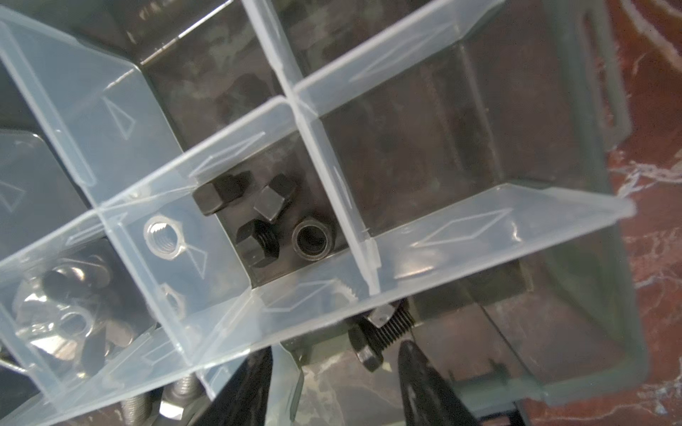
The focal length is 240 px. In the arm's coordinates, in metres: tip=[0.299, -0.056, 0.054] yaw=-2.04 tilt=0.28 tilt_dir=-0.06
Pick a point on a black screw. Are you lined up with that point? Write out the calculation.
Black screw: at (380, 333)
Where the gripper would land: (343, 289)
Gap right in the image ≈ 0.021 m
Gap up in the image ≈ -0.014 m
Image right, in the arm's axes = (cos(yaw), sin(yaw)) = (cos(-2.04), sin(-2.04)) = (-0.452, -0.892)
Image up, in the arm's axes = (-sin(yaw), cos(yaw)) = (0.892, -0.452)
Move = gap right * image right + gap up * image up = 0.021 * (-0.452, -0.892) + (-0.014) * (0.892, -0.452) = (-0.022, -0.012) m
Target = tip + move = (0.299, -0.056) + (-0.022, -0.012) = (0.277, -0.068) m
Length of the move = sqrt((-0.022)^2 + (-0.012)^2) = 0.025 m
Lined up (within 0.02 m)? 0.025 >= 0.02, so no
